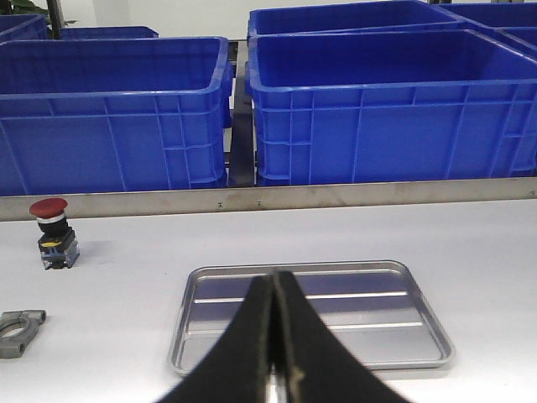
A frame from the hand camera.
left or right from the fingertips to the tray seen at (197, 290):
Left
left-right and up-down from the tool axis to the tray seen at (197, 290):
Left by 0.077 meters; down by 0.179 meters
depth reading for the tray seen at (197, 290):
0.437 meters
